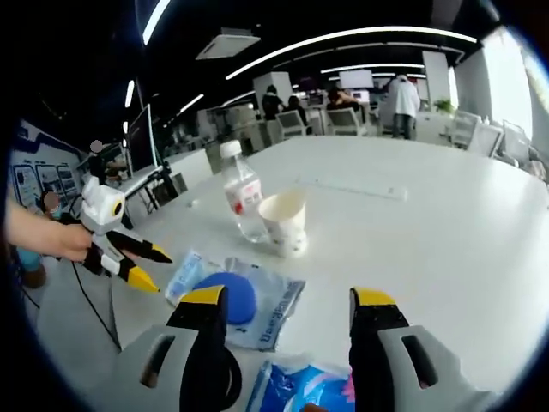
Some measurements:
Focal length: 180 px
Seen from the wrist camera, is moving the paper cup toward the thin white strip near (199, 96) a move to the right or to the left?
=> Left
In terms of width, is the paper cup larger than 3 cm? True or false?
=> True
How does the thin white strip compare with the paper cup in distance from the camera? Answer farther or closer.
=> Farther
To drag the thin white strip across to the bottle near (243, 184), does it go up or down in the image?
=> Down
In this photo, which way must the thin white strip travel vertically to reach the paper cup: up or down?
=> Down
Does the bottle come in narrower than 7 cm? True or false?
=> True
